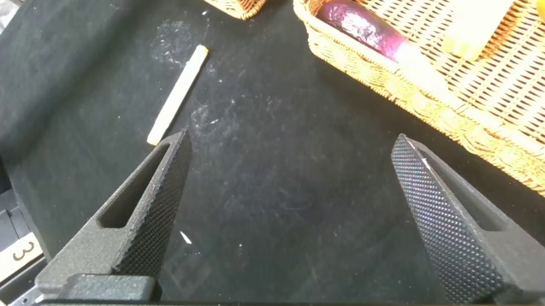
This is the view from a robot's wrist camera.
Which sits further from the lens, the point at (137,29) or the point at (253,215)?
point at (137,29)
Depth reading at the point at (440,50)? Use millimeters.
278
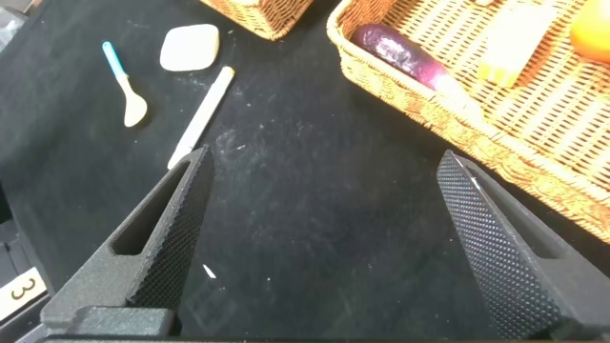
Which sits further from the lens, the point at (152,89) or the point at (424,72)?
point at (152,89)
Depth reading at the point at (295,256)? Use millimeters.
323
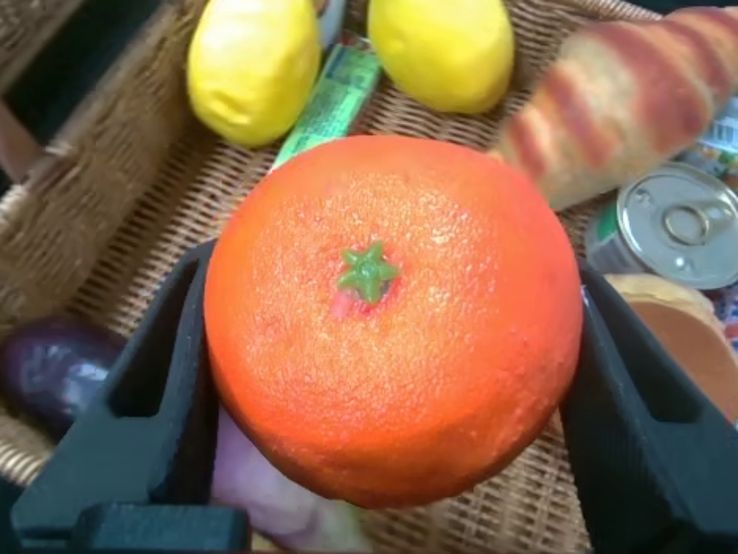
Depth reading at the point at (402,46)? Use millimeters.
248
